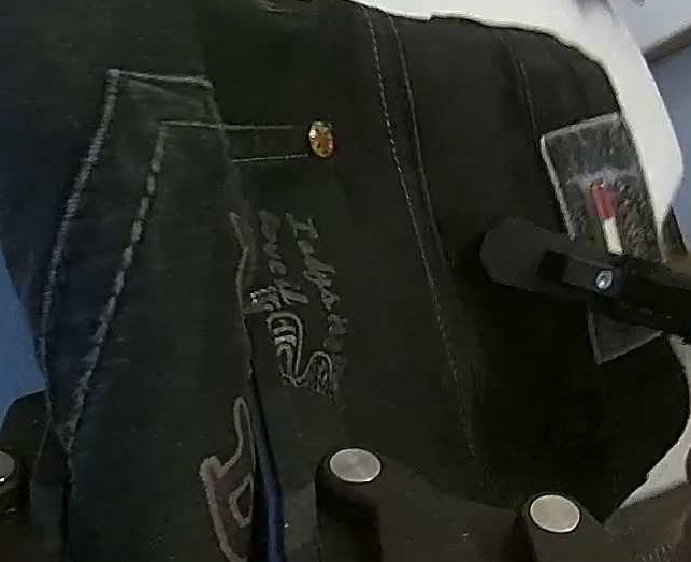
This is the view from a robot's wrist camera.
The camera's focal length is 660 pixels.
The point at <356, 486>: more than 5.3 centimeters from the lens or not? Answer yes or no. yes
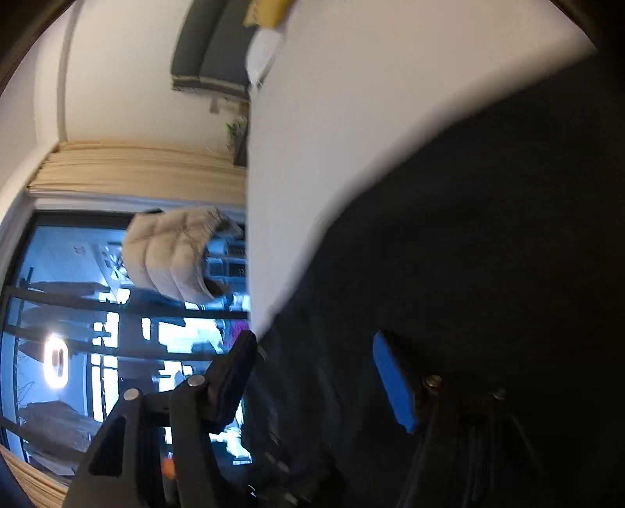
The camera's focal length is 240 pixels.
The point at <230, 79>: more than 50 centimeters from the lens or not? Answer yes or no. yes
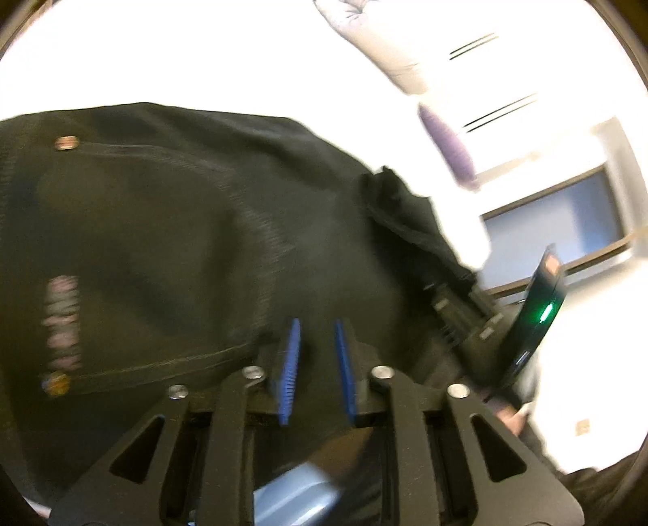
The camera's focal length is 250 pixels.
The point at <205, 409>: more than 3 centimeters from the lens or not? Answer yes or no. yes
